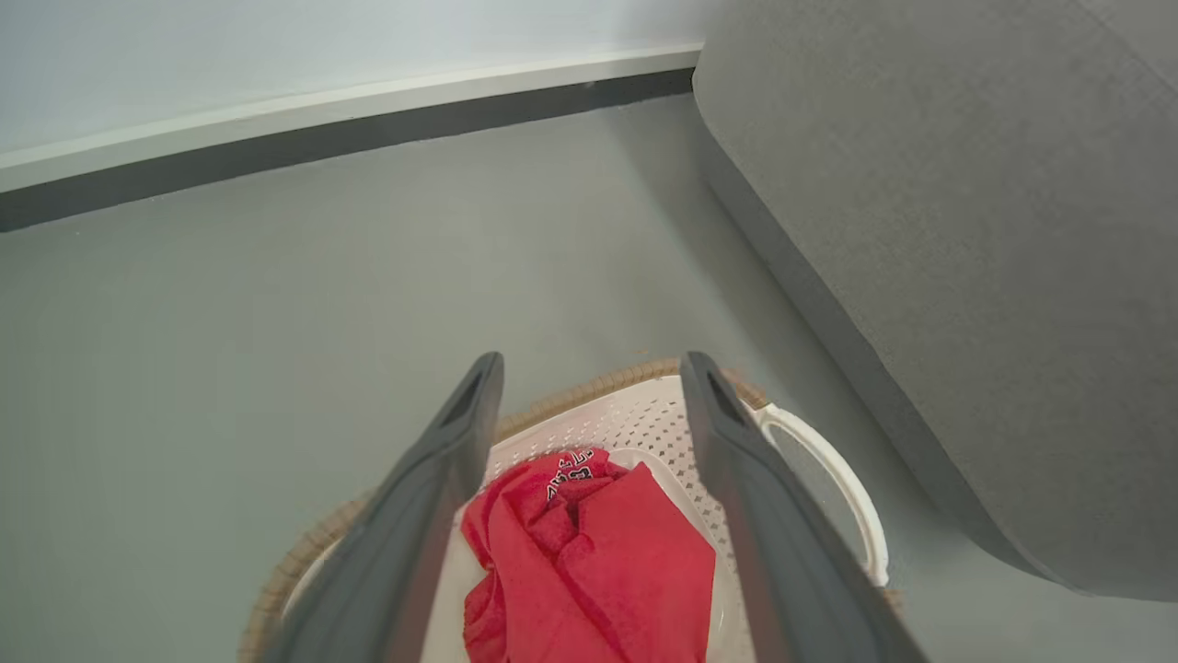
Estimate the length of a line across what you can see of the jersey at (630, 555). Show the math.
True span ≈ 17.1 cm
Edges: (475, 555), (715, 555)
Span in pixels = 715 − 475 = 240 px
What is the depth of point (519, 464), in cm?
30.5
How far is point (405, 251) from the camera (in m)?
0.435
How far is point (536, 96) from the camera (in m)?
0.495
